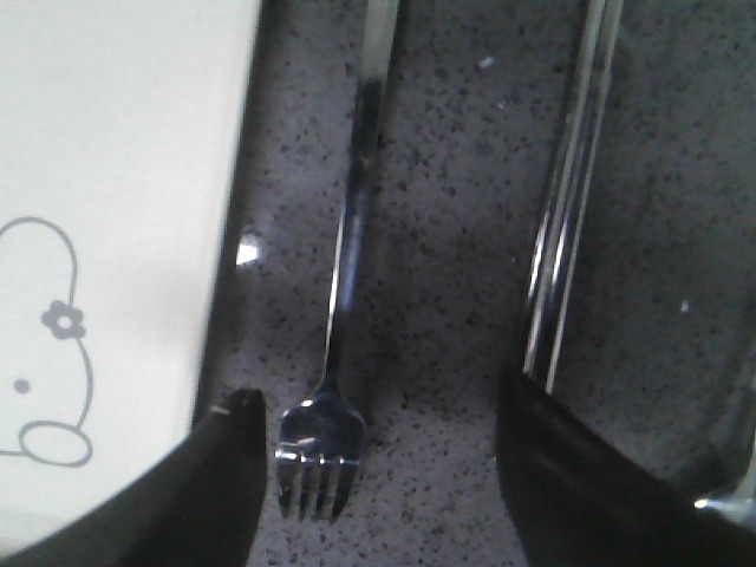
How far past the fingertips, in the pointing direction, is the fork seen at <319, 454>? Tell me briefly.
Looks like 4.4 centimeters.
How do I reposition the tool tip sideways and up or down so it's aimed at the fork seen at <319, 454>? Reply in plain English.
Needs 1.9 centimeters to the left and 4.0 centimeters down to point at the fork seen at <319, 454>.
